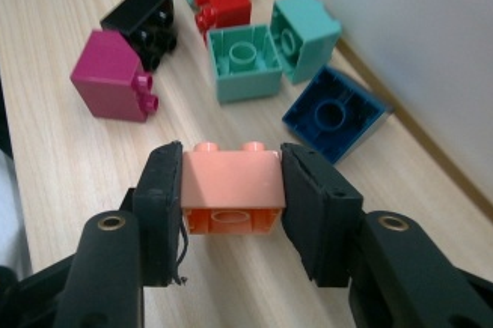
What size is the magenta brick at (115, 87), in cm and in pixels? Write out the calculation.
Actual span: about 4.4 cm
Edges: (85, 44), (140, 121)
Apparent span = sqrt((140 - 85)^2 + (121 - 44)^2) = 95 px
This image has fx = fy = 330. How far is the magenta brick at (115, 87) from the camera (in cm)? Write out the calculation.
Depth = focal length * actual span / apparent span = 330 * 4.4 / 95 = 15.3 cm
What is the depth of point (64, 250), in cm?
13.9
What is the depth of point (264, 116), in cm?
16.6
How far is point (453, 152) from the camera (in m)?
0.13
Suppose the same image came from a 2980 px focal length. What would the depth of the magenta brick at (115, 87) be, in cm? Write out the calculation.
Depth = focal length * actual span / apparent span = 2980 * 4.4 / 95 = 138.0 cm
